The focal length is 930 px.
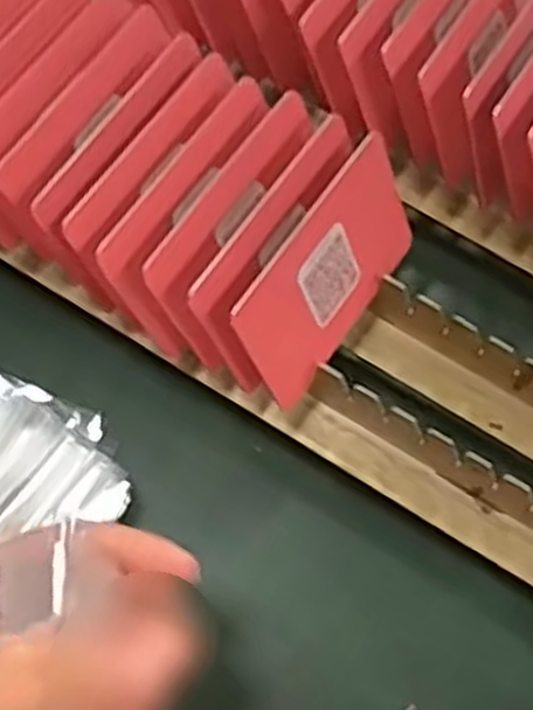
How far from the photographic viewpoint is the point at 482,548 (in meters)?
0.32

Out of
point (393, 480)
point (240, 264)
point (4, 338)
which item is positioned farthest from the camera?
point (4, 338)

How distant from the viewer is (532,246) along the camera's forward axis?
1.233ft

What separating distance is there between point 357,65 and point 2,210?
0.13m

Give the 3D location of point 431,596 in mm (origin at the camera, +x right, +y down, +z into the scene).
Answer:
(60, 88, 328)

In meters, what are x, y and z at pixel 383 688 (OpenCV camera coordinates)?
(0.042, 0.120, 0.322)

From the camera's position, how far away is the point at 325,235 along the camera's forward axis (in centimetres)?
31.4

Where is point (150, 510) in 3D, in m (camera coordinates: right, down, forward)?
(-0.044, 0.060, 0.351)

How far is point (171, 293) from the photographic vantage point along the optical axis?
30.4cm

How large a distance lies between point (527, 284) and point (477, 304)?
0.076 feet

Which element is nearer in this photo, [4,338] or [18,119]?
[18,119]

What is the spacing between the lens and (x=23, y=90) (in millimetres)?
327

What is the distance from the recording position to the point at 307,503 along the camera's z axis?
0.34 meters

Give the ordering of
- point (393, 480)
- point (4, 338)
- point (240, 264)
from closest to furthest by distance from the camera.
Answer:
point (240, 264) → point (393, 480) → point (4, 338)

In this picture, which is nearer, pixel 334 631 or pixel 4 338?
pixel 334 631

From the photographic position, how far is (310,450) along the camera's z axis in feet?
1.14

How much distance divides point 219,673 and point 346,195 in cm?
17.5

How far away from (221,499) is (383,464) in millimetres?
63

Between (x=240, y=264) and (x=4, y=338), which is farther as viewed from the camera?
(x=4, y=338)

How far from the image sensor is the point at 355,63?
342 millimetres

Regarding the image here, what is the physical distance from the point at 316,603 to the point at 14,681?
13.5 centimetres

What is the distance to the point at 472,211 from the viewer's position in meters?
0.38

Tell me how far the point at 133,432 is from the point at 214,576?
0.208 ft
